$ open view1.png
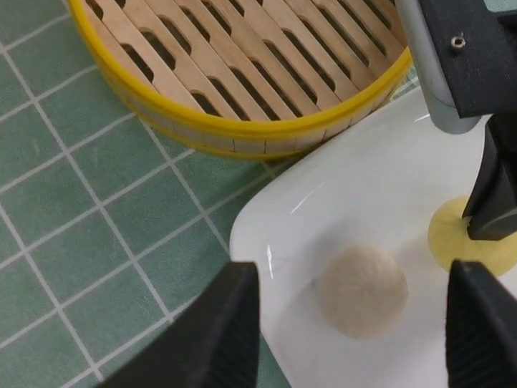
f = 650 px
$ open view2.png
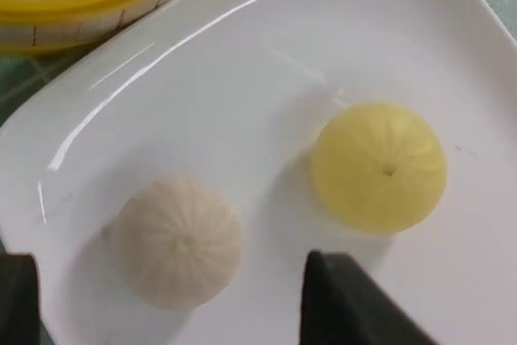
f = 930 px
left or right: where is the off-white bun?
Left
